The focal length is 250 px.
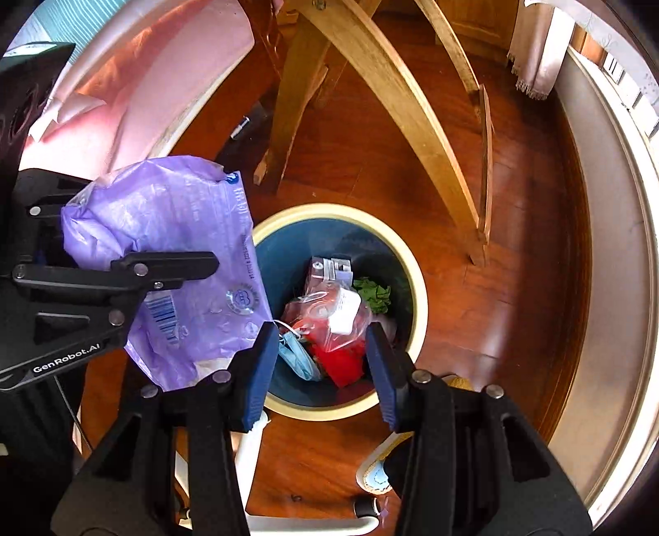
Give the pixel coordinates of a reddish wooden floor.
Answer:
(515, 289)

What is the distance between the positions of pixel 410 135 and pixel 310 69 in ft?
0.399

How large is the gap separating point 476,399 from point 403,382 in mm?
27

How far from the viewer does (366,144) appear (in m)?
0.602

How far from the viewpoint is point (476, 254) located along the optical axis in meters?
0.413

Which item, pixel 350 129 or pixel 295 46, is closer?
pixel 295 46

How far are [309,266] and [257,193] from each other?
31.2 centimetres

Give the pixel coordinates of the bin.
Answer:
[418,297]

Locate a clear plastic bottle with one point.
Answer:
[330,313]

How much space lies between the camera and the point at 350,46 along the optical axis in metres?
0.147

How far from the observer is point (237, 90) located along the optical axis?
463mm

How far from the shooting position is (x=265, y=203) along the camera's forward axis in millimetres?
609

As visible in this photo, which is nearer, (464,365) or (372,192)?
(464,365)

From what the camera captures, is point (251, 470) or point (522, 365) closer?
point (251, 470)

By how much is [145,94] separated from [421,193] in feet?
1.931

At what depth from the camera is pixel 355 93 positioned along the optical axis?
67.1 centimetres

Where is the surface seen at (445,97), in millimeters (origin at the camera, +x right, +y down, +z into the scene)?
(386, -509, 611)

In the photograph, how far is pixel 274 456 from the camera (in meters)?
0.423

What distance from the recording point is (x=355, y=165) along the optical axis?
0.589 metres

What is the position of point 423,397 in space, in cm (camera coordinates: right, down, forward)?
(3.1, 4.2, 6.5)
